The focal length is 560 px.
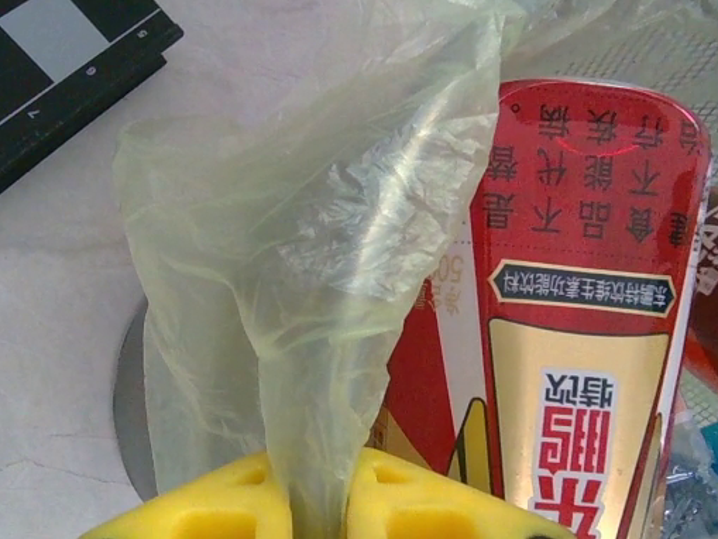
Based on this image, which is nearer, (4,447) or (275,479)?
(275,479)

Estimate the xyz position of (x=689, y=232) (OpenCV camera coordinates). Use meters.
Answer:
(0.062, -0.007, 0.109)

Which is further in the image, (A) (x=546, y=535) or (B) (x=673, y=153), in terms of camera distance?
(B) (x=673, y=153)

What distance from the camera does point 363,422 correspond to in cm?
7.9

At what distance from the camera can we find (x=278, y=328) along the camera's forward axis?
0.08 meters

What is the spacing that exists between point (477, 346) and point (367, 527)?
0.156 feet

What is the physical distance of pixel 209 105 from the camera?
0.37 metres

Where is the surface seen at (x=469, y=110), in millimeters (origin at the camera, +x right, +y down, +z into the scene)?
(18, -27, 95)

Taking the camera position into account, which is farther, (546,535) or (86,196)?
(86,196)

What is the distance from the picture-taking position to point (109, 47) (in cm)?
30.0

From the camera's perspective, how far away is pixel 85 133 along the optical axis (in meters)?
0.32

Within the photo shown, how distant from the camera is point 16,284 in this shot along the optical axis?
29.4 cm

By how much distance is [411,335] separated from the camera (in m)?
0.11

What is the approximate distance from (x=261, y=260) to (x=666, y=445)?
85 millimetres

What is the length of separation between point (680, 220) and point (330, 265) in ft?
0.23

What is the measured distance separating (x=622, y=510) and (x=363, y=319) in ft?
0.22

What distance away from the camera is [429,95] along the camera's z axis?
0.09 metres

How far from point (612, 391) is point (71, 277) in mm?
298

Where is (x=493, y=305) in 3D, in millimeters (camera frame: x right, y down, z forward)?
(25, 7, 105)

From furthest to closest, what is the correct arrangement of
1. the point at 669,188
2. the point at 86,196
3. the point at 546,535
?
the point at 86,196 > the point at 669,188 > the point at 546,535

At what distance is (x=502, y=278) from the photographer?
0.345ft

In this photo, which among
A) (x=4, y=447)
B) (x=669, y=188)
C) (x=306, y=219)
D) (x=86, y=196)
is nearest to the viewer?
(x=306, y=219)
